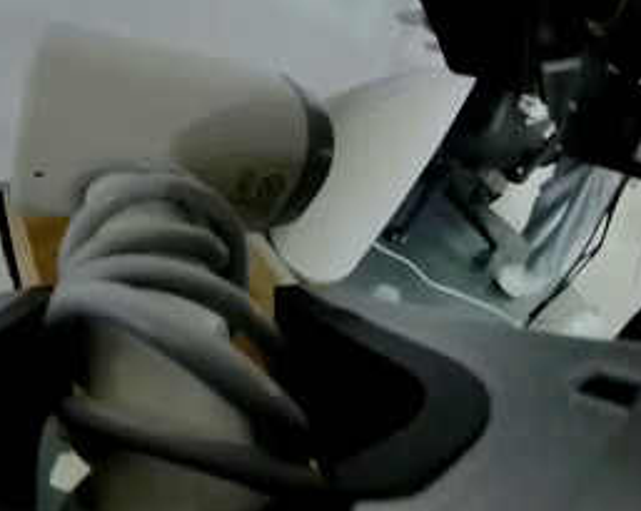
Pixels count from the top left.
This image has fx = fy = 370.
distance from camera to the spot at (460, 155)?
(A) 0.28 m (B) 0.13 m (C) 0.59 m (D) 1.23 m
(D) 1.23 m

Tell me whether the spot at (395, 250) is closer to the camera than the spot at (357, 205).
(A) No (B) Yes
(A) No

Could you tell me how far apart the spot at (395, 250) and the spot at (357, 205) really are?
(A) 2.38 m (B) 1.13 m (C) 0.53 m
(C) 0.53 m

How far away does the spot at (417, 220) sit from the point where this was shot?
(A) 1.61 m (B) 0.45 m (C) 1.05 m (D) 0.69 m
(A) 1.61 m

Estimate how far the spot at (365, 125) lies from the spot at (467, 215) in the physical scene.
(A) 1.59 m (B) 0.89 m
(B) 0.89 m

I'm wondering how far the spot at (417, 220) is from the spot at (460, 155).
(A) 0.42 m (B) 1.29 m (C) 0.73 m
(A) 0.42 m

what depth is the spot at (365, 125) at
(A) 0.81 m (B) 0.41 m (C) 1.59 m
(A) 0.81 m

